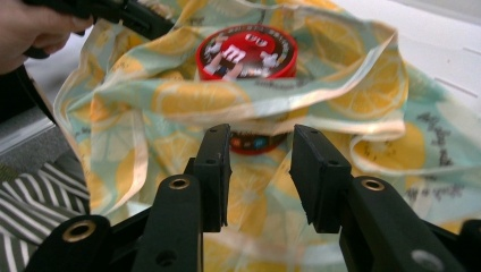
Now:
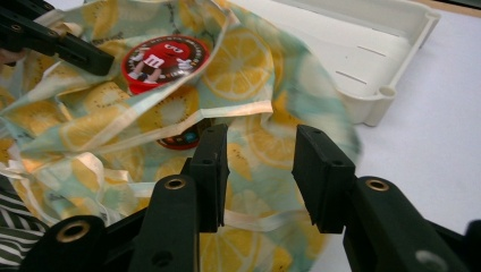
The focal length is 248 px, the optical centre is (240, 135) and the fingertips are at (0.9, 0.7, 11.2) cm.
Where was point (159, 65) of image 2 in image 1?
[240, 58]
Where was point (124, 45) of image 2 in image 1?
[197, 34]
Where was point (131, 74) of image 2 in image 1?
[206, 68]
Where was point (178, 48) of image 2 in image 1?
[262, 39]
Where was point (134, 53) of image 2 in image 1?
[210, 44]
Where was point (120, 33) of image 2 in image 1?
[202, 18]
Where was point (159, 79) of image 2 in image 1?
[239, 77]
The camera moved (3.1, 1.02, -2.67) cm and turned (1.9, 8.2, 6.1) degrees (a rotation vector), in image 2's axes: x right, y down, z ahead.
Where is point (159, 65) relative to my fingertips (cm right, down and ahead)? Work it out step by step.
Match in image 1: (240, 58)
Lens distortion: small
With the camera's turn undone = (240, 58) rotated by (-1.9, -8.2, -6.1) degrees = (197, 68)
Shift in x = 197 − 159 = 38 px
Pixels from centre = 197 − 240 = -43 px
Depth = (focal length × move right − pixels from centre × move ahead) / shift = (248 × 3.1 − (-43) × (-2.67)) / 38 = (768.8 − 114.81) / 38 = 653.99 / 38 = 17.2 cm
Right of the camera = (x − centre x) × depth / focal length = (159 − 240) × 17.2 / 248 = -5.6 cm
Down from the camera = (y − centre y) × depth / focal length = (65 − 135) × 17.2 / 248 = -4.9 cm
Offset = (right, down, depth) − fingertips = (-5.6, -4.9, 17.2) − (0.9, 0.7, 11.2) = (-6.5, -5.6, 6.0) cm
Would closing now pinch that exact spot? no
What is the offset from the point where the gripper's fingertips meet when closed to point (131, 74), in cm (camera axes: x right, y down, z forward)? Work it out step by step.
Match in image 1: (206, 68)
Lens distortion: small
With the camera's turn undone = (206, 68) rotated by (-1.9, -8.2, -6.1) degrees = (163, 81)
Shift in x = 163 − 131 = 32 px
Pixels from centre = 163 − 240 = -77 px
Depth = (focal length × move right − pixels from centre × move ahead) / shift = (248 × 3.1 − (-77) × (-2.67)) / 32 = (768.8 − 205.59) / 32 = 563.21 / 32 = 17.6 cm
Right of the camera = (x − centre x) × depth / focal length = (131 − 240) × 17.6 / 248 = -7.7 cm
Down from the camera = (y − centre y) × depth / focal length = (74 − 135) × 17.6 / 248 = -4.3 cm
Offset = (right, down, depth) − fingertips = (-7.7, -4.3, 17.6) − (0.9, 0.7, 11.2) = (-8.6, -5.0, 6.4) cm
Would closing now pinch that exact spot? no
